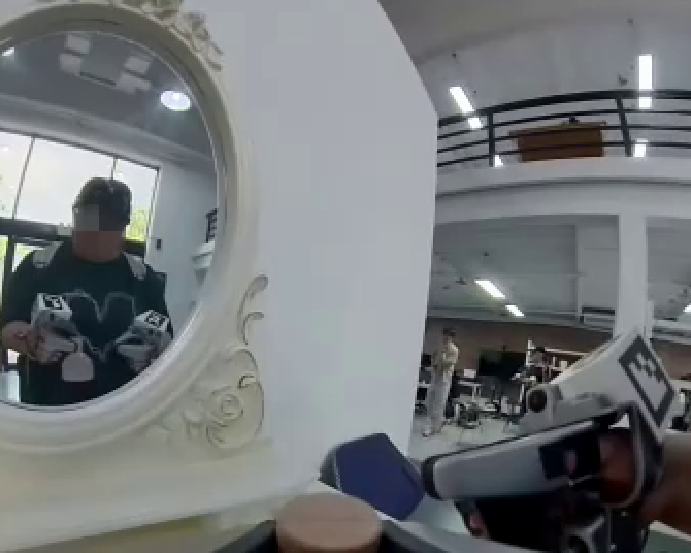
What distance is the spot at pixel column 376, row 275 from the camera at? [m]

0.858 metres

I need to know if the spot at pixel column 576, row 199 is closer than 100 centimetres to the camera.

No

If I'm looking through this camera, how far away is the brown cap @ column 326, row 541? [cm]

6.5 centimetres

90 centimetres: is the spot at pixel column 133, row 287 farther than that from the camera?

No

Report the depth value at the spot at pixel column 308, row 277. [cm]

65.1 centimetres

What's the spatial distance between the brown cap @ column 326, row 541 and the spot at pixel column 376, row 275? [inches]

31.6 inches

